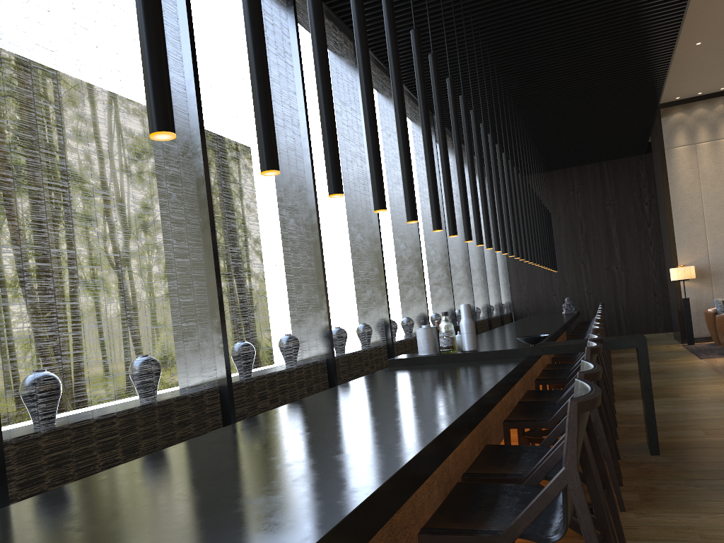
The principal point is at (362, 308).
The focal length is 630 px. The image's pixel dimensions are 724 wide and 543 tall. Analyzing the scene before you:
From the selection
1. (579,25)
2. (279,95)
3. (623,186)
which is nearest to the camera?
(279,95)

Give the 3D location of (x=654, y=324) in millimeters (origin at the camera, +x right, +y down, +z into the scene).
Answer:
(6416, 358, 13735)

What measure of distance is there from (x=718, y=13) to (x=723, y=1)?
1.11 ft

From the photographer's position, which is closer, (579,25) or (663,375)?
(579,25)

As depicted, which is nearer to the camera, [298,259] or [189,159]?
[189,159]

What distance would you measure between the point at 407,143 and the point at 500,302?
1042cm

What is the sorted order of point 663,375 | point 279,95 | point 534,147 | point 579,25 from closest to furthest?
point 279,95
point 579,25
point 663,375
point 534,147

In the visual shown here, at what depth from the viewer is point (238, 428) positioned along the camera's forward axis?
8.46 ft

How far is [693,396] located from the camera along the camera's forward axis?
5.93 metres

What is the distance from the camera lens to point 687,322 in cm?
1053

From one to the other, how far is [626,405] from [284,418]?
4213 millimetres

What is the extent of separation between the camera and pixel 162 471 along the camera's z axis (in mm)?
1911

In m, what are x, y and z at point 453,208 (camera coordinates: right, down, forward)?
(0.63, -0.68, 4.28)

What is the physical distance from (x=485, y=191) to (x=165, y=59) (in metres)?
4.47

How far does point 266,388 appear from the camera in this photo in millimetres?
4134

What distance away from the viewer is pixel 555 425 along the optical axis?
318 cm

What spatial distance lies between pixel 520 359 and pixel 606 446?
112cm

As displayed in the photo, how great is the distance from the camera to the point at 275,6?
488 cm

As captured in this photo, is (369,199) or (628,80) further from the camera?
(628,80)

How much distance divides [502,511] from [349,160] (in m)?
4.60

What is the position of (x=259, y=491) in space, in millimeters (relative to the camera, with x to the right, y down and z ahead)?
(-256, 456, 1558)

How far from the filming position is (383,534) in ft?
7.81

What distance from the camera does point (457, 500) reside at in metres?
2.04
